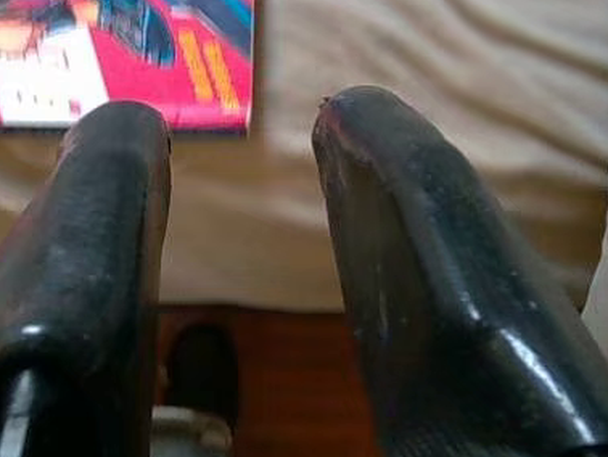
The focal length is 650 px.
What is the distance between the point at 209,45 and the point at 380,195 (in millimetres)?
183

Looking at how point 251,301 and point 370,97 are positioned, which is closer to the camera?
point 370,97

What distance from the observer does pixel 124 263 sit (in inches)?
2.35

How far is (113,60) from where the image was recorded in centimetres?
23.6

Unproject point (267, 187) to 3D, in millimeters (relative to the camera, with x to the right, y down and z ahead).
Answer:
(-15, -16, 253)

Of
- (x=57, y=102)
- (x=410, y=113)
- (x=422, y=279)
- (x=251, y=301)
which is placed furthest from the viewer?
(x=251, y=301)

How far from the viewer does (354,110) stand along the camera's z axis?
0.090 m

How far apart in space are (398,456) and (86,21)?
0.213 meters

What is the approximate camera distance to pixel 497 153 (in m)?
0.252

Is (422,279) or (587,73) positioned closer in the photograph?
(422,279)

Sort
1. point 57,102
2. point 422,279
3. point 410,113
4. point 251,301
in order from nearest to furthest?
1. point 422,279
2. point 410,113
3. point 57,102
4. point 251,301

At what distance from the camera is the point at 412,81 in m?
0.251

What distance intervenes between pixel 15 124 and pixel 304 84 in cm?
11.3

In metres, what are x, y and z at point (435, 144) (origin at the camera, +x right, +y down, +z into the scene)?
(0.015, -0.010, 0.077)

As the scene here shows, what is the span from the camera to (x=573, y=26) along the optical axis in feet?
0.829

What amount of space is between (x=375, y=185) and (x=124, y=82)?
0.184m

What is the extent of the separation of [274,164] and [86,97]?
7.7 centimetres

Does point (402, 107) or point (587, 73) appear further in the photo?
point (587, 73)

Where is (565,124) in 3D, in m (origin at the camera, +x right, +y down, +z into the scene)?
(0.098, -0.040, 0.252)

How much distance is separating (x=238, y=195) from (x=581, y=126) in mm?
133

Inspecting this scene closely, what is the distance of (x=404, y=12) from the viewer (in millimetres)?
252

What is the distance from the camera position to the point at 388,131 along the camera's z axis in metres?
0.081

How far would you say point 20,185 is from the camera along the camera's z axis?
0.807 ft
